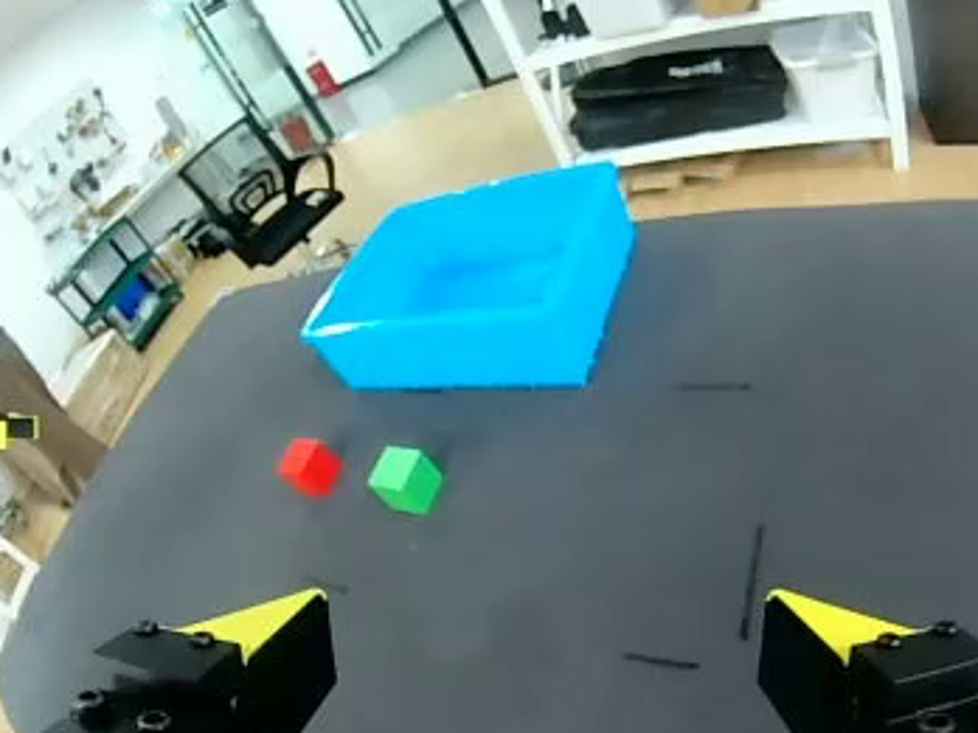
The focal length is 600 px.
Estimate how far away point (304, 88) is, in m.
3.59
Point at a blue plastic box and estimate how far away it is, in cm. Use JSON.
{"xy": [481, 287], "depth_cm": 50.8}
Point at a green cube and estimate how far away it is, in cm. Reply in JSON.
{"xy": [408, 478], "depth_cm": 35.3}
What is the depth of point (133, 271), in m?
3.23
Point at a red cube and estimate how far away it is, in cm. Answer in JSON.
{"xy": [307, 464], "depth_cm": 40.2}
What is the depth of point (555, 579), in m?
0.30
